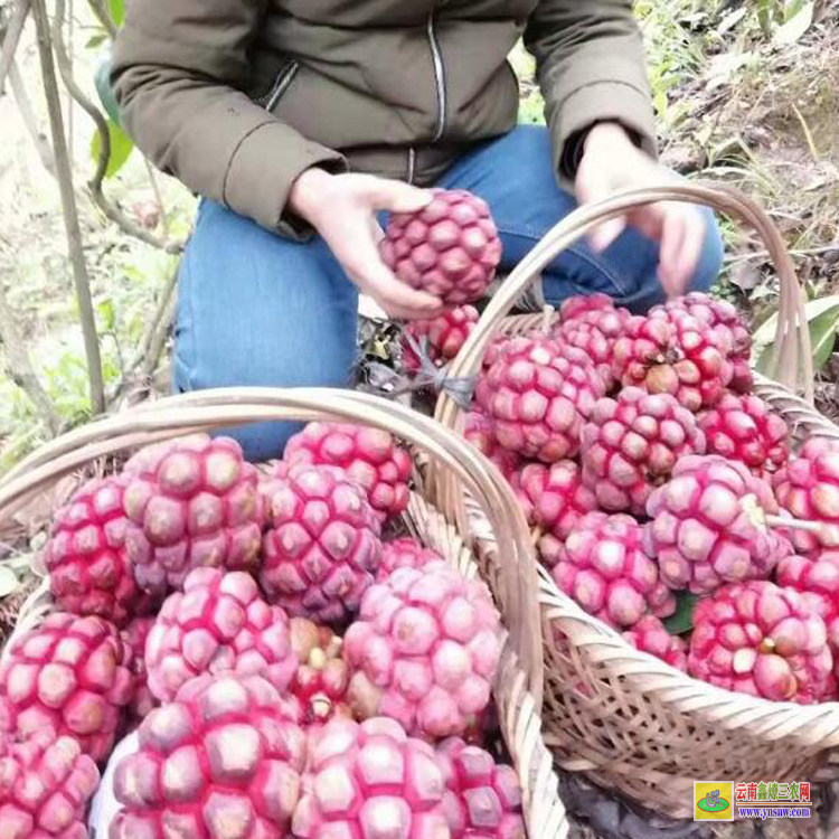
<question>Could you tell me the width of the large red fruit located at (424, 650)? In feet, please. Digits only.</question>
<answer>0.4</answer>
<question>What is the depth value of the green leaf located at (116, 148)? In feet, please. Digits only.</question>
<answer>5.6</answer>
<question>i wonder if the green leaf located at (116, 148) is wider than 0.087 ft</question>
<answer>Yes</answer>
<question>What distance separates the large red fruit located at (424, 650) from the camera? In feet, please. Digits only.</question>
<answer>3.6</answer>
